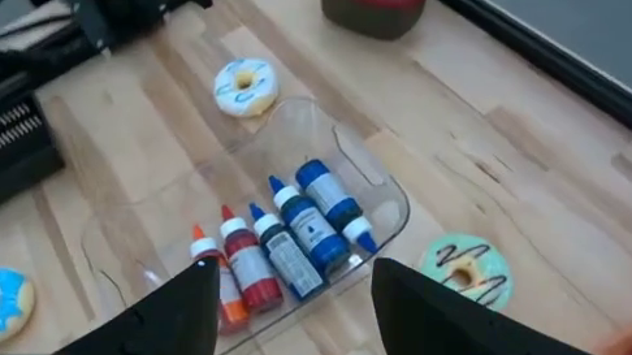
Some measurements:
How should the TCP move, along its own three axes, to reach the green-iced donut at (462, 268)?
right 176 mm, then down 137 mm, then forward 244 mm
